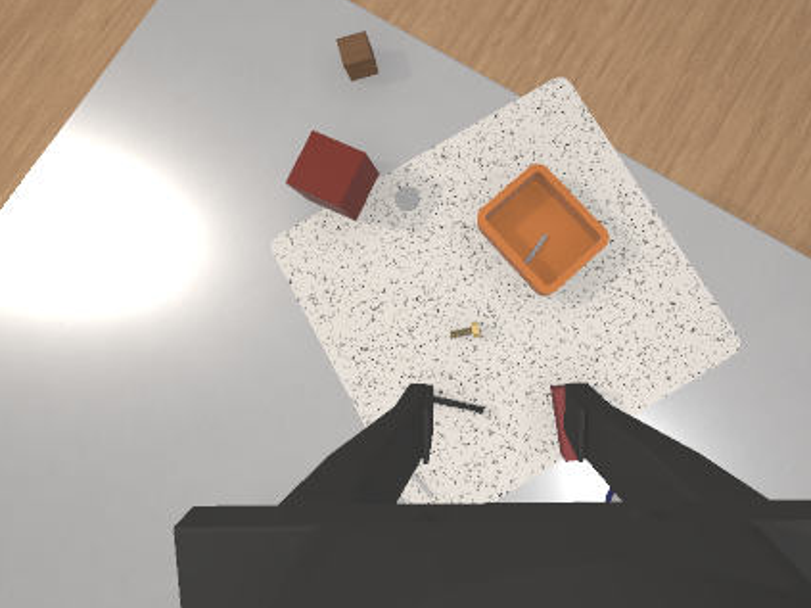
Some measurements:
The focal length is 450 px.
shift to point the gripper at the cube at [334, 175]: left by 11.8cm, up by 9.0cm
shift to point the gripper at the tray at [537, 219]: right by 5.7cm, up by 5.3cm
shift to point the gripper at the coin: left by 6.4cm, up by 7.3cm
shift to point the gripper at the cube at [357, 56]: left by 10.8cm, up by 20.1cm
shift to point the gripper at the point at [175, 206]: left by 28.4cm, up by 6.6cm
